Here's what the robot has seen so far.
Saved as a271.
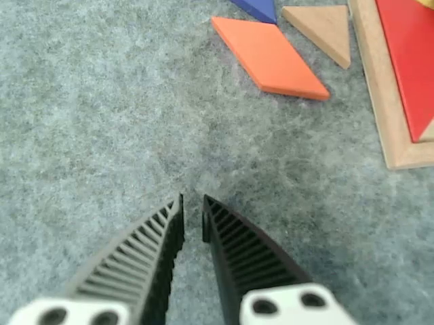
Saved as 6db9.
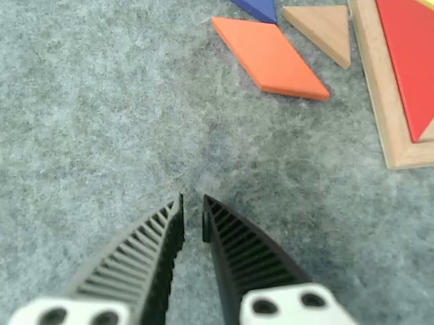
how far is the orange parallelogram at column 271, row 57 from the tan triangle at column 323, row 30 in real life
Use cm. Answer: 3.2
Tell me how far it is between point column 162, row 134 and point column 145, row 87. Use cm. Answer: 2.8
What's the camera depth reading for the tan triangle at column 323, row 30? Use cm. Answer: 15.9
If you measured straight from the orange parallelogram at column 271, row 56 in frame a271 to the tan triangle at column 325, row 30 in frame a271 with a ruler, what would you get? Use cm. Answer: 3.3
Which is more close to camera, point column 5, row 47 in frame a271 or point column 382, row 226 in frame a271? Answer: point column 382, row 226 in frame a271
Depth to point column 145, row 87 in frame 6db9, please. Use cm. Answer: 16.2
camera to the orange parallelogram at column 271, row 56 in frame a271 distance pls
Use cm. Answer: 15.4
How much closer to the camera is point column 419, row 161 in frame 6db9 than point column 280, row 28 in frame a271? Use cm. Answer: 2.8
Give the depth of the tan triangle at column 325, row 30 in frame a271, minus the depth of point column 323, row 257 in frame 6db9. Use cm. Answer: 2.2
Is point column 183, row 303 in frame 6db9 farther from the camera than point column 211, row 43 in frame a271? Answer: no
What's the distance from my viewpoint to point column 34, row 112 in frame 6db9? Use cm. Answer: 16.3
